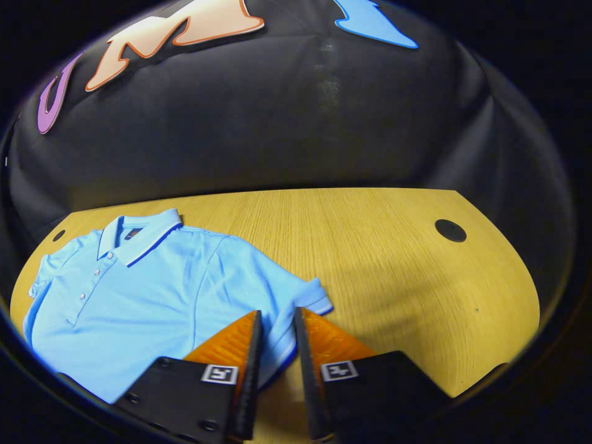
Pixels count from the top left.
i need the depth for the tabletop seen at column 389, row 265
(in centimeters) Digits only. 18.4
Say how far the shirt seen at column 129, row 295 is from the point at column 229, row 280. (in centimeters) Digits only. 13.0
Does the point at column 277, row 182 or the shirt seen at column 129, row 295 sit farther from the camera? point at column 277, row 182
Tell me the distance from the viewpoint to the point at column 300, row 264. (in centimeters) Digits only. 19.1
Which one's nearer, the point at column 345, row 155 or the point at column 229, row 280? point at column 229, row 280
